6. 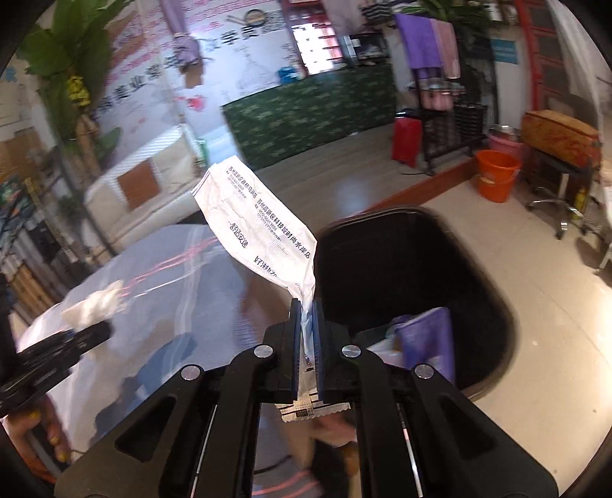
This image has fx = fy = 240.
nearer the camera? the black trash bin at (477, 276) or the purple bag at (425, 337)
the black trash bin

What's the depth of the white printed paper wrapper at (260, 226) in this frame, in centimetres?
13.5 centimeters

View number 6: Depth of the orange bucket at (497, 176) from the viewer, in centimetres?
100.9 centimeters

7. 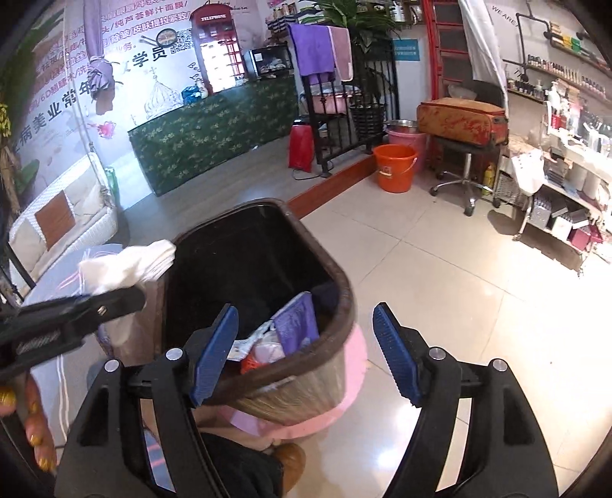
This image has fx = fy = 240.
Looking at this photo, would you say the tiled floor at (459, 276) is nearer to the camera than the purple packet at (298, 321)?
no

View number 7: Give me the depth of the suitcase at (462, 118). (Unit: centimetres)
88.7 centimeters

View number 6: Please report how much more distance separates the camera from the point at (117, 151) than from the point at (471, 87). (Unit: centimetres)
67.0 centimeters

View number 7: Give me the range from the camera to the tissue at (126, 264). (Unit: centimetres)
11.9 centimeters

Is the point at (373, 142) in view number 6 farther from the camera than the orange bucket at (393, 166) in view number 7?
yes

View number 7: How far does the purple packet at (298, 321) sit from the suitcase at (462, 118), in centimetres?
124.1 centimeters

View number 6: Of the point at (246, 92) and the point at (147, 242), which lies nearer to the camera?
the point at (147, 242)

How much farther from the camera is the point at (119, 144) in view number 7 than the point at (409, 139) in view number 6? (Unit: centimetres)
37.3 centimeters

